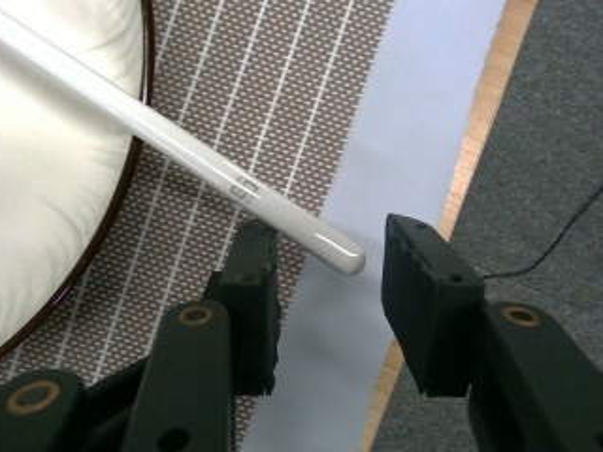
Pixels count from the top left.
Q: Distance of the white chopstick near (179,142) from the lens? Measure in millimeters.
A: Maybe 86 mm.
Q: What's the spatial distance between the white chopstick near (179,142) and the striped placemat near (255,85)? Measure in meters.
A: Around 0.051 m.
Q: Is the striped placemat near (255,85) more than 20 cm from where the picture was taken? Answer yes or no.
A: No.
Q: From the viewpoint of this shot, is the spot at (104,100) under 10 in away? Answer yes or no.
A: Yes.
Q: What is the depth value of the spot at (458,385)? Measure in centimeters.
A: Around 7.7 cm.
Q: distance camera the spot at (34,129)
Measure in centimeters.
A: Around 11.7 cm.
